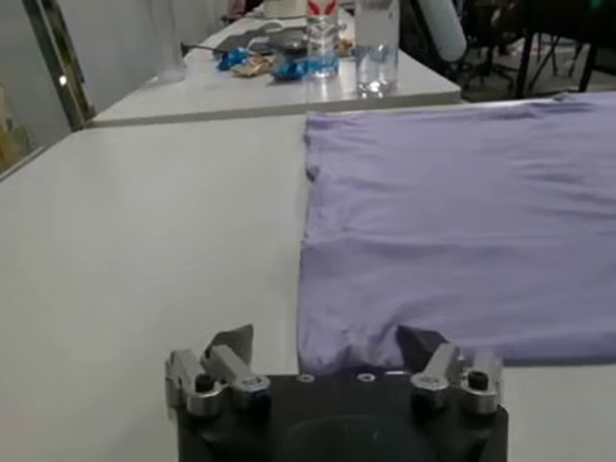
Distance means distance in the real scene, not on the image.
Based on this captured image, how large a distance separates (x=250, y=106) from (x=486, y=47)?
3611mm

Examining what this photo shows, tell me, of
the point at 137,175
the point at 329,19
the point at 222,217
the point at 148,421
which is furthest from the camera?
the point at 329,19

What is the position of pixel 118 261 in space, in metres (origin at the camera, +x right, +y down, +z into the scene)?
(-0.141, 0.023, 0.303)

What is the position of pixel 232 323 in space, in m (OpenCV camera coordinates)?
(-0.044, 0.054, 0.241)

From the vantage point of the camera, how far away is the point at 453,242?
299 mm

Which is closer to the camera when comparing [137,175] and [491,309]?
[491,309]

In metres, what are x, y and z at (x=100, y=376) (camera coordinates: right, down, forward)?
(-0.108, 0.075, 0.212)

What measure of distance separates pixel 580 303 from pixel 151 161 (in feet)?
1.414

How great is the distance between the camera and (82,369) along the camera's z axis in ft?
0.707

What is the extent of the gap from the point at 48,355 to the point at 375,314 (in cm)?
18.6

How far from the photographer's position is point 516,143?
45.5 centimetres

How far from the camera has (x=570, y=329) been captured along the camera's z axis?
0.734ft

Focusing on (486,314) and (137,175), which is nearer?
(486,314)

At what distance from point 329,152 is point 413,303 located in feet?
0.823

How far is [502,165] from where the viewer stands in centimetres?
41.0

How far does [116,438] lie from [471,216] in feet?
0.927

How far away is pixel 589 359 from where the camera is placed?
21.0 centimetres

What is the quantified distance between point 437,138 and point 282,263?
0.931 ft

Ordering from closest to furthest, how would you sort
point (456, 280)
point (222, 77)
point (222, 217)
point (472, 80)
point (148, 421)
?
point (148, 421)
point (456, 280)
point (222, 217)
point (222, 77)
point (472, 80)

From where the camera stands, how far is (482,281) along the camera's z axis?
0.860 ft

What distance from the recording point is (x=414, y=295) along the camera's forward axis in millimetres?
253

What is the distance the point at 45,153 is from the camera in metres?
0.518

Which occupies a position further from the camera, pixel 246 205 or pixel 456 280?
pixel 246 205
